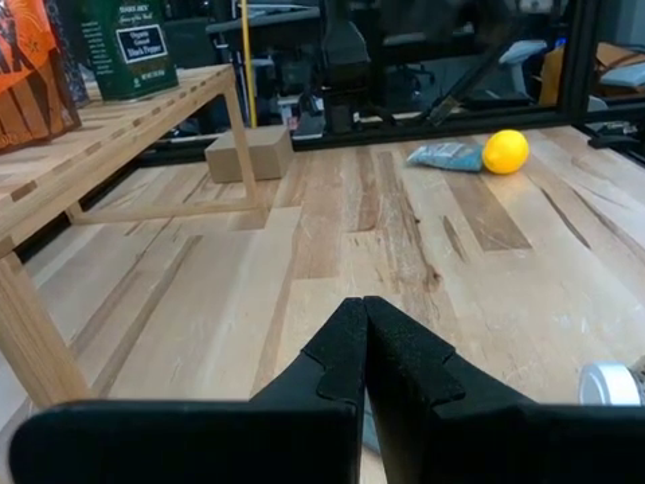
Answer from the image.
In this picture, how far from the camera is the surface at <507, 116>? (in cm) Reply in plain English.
The camera is separated from the surface at <507, 116> by 71.2 cm.
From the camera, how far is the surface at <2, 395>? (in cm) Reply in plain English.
Measured from the camera, the surface at <2, 395> is 32.2 cm away.
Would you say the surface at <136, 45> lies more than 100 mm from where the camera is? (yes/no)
Yes.
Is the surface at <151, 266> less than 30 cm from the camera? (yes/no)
No.
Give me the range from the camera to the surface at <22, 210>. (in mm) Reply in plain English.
In camera coordinates, the surface at <22, 210> has a depth of 174 mm.
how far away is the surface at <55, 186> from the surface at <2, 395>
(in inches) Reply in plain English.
The straight-line distance between the surface at <2, 395> and the surface at <55, 186> is 8.9 in.
